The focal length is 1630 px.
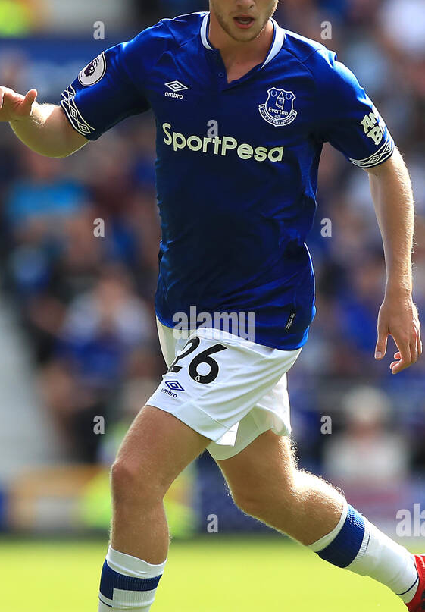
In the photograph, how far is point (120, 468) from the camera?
5.76 meters

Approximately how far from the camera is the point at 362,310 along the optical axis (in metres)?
18.3

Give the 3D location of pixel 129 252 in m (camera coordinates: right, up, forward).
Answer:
(-0.95, 0.61, 18.81)

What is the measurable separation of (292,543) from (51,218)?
475 centimetres

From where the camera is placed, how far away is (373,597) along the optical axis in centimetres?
1234

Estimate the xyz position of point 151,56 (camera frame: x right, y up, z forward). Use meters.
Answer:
(-0.23, 0.96, 6.30)

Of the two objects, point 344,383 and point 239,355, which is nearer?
point 239,355

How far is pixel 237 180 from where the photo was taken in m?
6.13

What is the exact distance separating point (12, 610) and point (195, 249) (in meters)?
5.60

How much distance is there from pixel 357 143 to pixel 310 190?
253 mm

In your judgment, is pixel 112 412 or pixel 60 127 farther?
pixel 112 412

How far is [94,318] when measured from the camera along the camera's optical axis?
1788cm

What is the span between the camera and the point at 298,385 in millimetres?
17496

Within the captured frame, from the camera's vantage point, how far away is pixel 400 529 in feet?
54.6

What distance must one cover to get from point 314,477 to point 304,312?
73 cm

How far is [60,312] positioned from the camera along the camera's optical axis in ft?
60.3

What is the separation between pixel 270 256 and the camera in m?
6.19

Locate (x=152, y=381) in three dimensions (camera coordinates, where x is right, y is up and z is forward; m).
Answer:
(-0.64, -0.81, 17.36)

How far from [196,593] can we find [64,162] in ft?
26.8

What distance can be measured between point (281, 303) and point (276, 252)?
196mm

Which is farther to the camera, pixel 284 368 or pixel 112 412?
pixel 112 412
